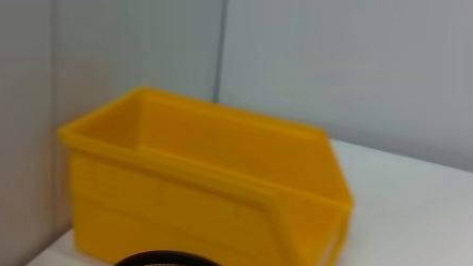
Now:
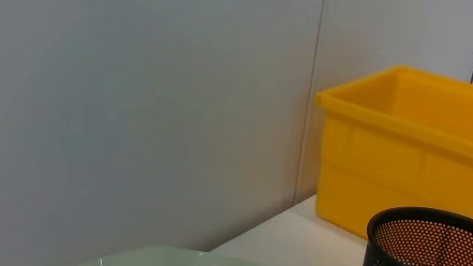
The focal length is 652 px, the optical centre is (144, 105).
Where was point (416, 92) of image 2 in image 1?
[159, 112]
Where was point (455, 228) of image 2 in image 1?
out of view
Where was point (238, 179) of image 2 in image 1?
out of view
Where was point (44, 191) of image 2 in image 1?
out of view
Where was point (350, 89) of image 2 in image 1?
[92, 120]
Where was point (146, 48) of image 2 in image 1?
out of view
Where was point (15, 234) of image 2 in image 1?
out of view
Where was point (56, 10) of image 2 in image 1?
out of view
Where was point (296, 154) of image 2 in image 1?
[49, 191]
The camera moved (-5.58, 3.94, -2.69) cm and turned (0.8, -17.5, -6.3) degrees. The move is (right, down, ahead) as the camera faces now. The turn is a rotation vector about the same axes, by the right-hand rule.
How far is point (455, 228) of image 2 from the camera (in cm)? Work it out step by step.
Match in image 1: out of view, so can't triangulate
Depth by eye ~ 40.8 cm
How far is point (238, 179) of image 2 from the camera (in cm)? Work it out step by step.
Match in image 1: out of view, so can't triangulate
Depth by eye ~ 55.8 cm
